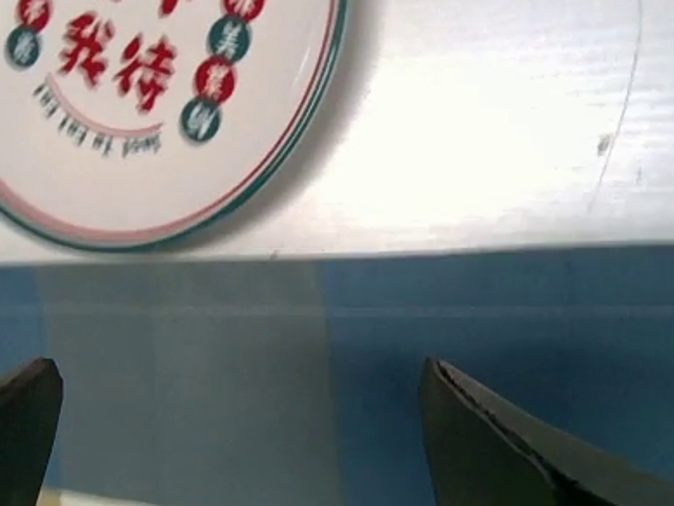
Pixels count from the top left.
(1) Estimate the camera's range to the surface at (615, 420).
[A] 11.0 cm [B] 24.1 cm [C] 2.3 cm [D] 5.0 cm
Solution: B
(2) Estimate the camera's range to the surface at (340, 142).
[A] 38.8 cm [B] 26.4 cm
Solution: B
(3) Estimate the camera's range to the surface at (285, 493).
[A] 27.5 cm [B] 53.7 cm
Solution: A
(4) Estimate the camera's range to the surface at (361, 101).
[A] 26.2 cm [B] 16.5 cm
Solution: A
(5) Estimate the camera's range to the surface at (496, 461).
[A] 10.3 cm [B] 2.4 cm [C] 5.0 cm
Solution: A
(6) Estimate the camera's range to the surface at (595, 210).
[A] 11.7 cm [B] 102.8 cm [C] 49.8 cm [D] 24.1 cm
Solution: D
